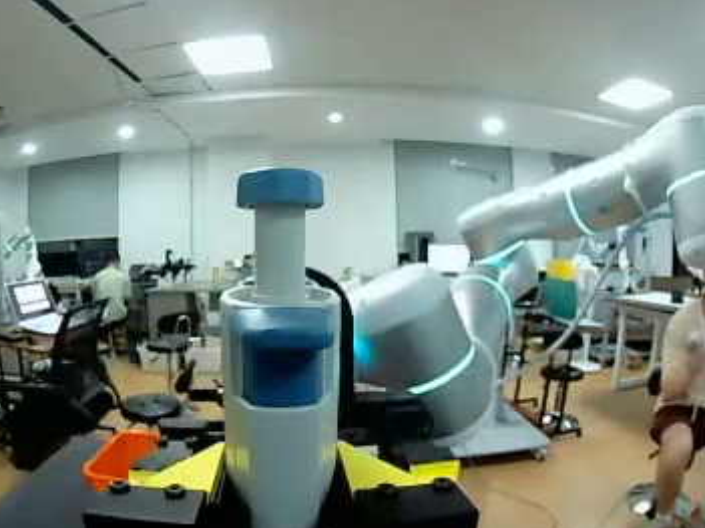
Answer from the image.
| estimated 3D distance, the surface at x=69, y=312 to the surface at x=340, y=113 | 362 centimeters |
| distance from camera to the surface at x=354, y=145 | 536 centimeters |
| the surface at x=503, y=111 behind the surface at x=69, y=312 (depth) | 284 centimeters |
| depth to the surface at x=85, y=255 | 495 centimeters |
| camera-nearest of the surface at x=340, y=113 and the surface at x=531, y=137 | the surface at x=340, y=113 |
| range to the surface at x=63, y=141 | 404 centimeters |
